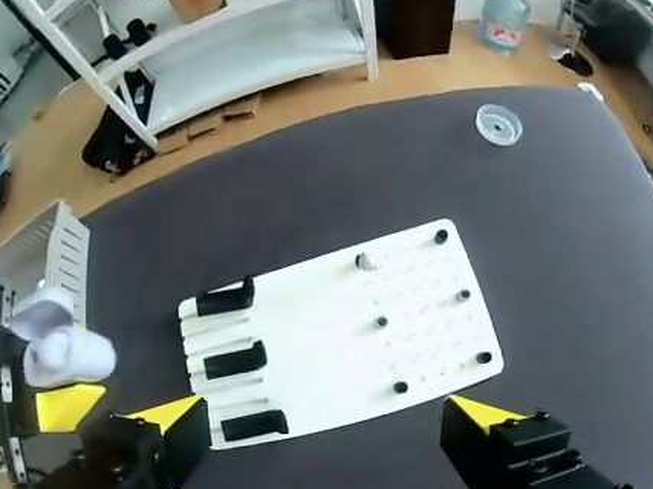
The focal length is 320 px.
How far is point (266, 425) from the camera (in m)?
0.262
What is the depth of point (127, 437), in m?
0.067
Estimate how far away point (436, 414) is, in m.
0.271
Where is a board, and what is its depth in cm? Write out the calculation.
Position in the image: (341, 332)
Edges: (311, 258), (362, 420)
Size in the image = √((362 − 311)² + (420 − 258)²) = 170 px
Real size ≈ 16.1 cm
Distance from the camera = focal length × real size ÷ size in the image = 320 × 16.1 ÷ 170 = 30.3 cm
